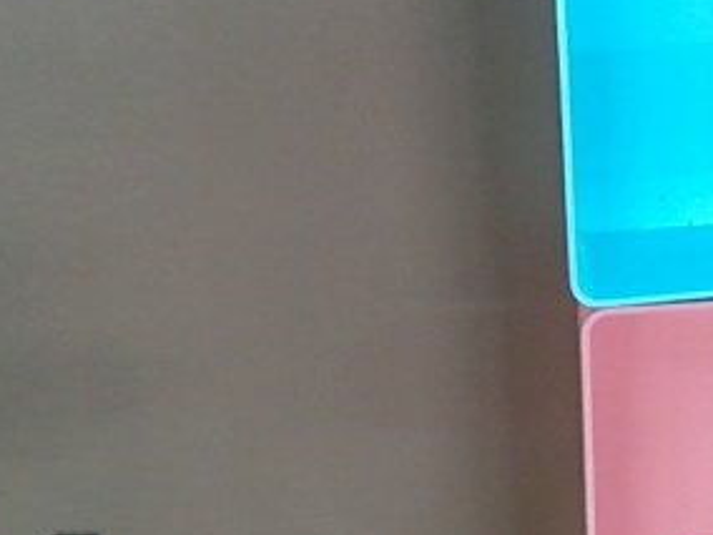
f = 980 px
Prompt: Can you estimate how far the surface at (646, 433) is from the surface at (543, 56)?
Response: 10.1 in

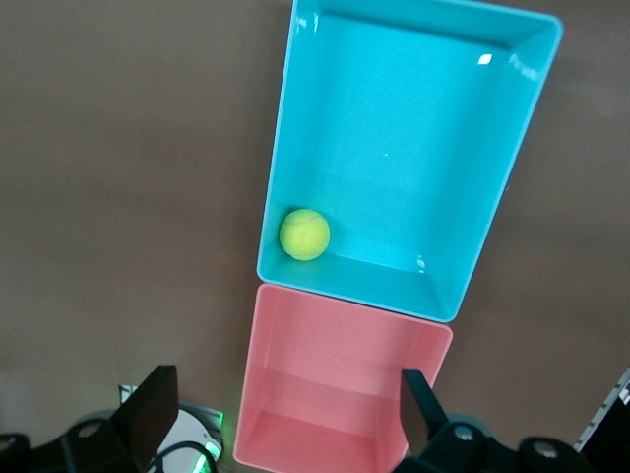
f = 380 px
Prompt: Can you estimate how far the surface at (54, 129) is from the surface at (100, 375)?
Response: 17.2 in

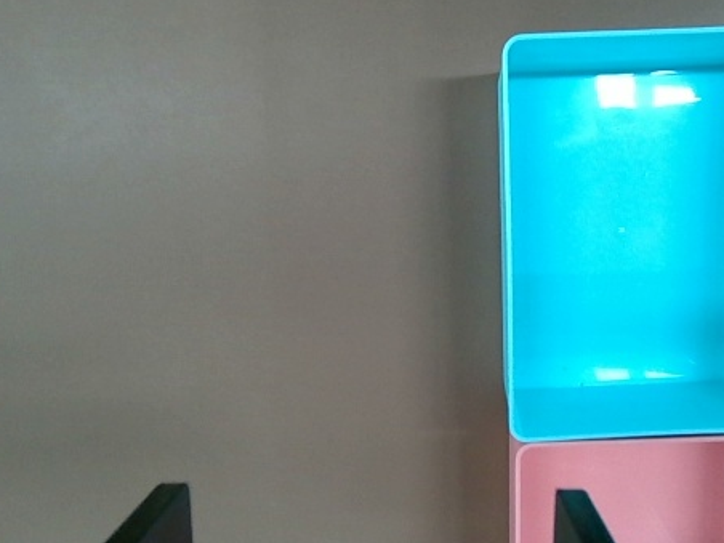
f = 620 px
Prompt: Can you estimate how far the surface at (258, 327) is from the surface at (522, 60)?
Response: 13.5 in

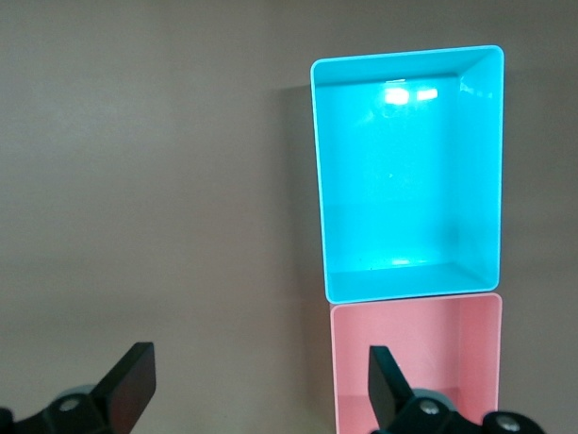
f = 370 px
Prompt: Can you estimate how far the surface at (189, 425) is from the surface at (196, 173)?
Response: 17.7 in

